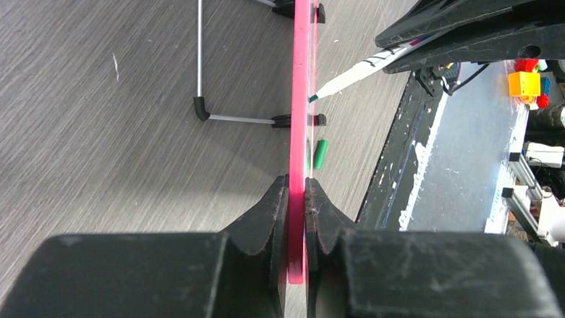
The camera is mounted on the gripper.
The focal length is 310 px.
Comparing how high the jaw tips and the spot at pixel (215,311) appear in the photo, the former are higher.
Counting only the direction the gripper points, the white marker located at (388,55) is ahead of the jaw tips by 3 inches.
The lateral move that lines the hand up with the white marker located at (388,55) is 2 inches right.
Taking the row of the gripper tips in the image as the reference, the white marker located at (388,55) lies above it.
